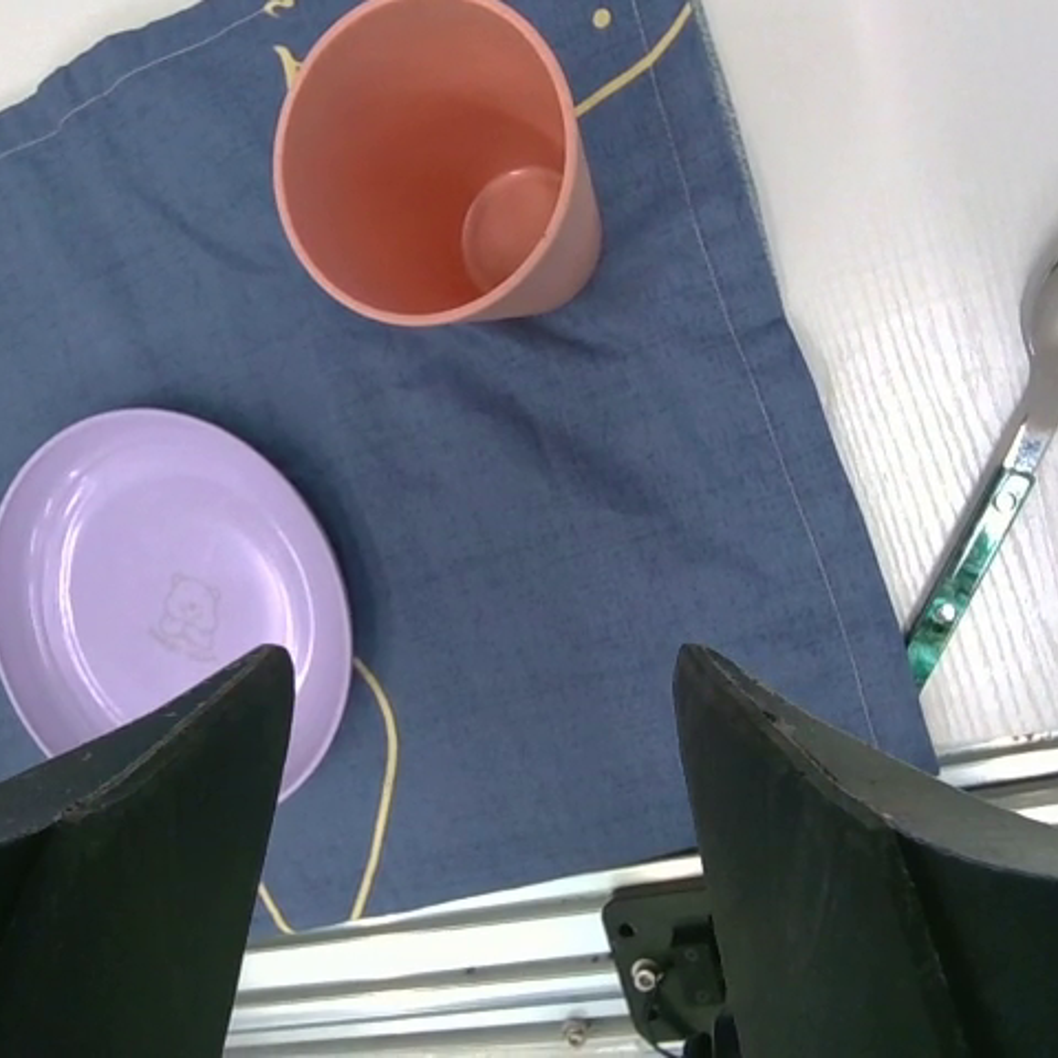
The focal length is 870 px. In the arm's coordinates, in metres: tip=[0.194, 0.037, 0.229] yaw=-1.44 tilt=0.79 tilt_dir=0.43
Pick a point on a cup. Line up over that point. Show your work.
Cup: pixel (430, 177)
Where the gripper would land: (635, 525)
Error right in the picture: about -0.073 m
Error up in the picture: about 0.130 m
Picture right, in the arm's axes = (cos(yaw), sin(yaw)) = (cos(-1.44), sin(-1.44)) = (0.130, -0.991)
Picture up, in the arm's axes = (-sin(yaw), cos(yaw)) = (0.991, 0.130)
Move = error right * picture right + error up * picture up = -0.073 * (0.130, -0.991) + 0.130 * (0.991, 0.130) = (0.119, 0.089) m
Goal = tip + move = (0.194, 0.037) + (0.119, 0.089) = (0.313, 0.126) m
Distance to move = sqrt(0.119^2 + 0.089^2) = 0.149 m
Lined up before the move (within 0.02 m)? 0.149 >= 0.02, so no
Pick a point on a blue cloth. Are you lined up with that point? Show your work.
Blue cloth: pixel (558, 497)
Where the gripper would land: (635, 525)
Error right in the picture: about -0.032 m
Error up in the picture: about 0.010 m
Picture right, in the arm's axes = (cos(yaw), sin(yaw)) = (cos(-1.44), sin(-1.44)) = (0.130, -0.991)
Picture up, in the arm's axes = (-sin(yaw), cos(yaw)) = (0.991, 0.130)
Move = error right * picture right + error up * picture up = -0.032 * (0.130, -0.991) + 0.010 * (0.991, 0.130) = (0.006, 0.033) m
Goal = tip + move = (0.194, 0.037) + (0.006, 0.033) = (0.200, 0.070) m
Distance to move = sqrt(0.006^2 + 0.033^2) = 0.034 m
Lined up (within 0.02 m)? 0.034 >= 0.02, so no
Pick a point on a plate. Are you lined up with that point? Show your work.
Plate: pixel (157, 552)
Where the gripper would land: (635, 525)
Error right in the picture: about -0.231 m
Error up in the picture: about -0.023 m
Picture right, in the arm's axes = (cos(yaw), sin(yaw)) = (cos(-1.44), sin(-1.44)) = (0.130, -0.991)
Picture up, in the arm's axes = (-sin(yaw), cos(yaw)) = (0.991, 0.130)
Move = error right * picture right + error up * picture up = -0.231 * (0.130, -0.991) + (-0.023) * (0.991, 0.130) = (-0.053, 0.226) m
Goal = tip + move = (0.194, 0.037) + (-0.053, 0.226) = (0.141, 0.263) m
Distance to move = sqrt((-0.053)^2 + 0.226^2) = 0.232 m
Lined up (within 0.02 m)? 0.232 >= 0.02, so no
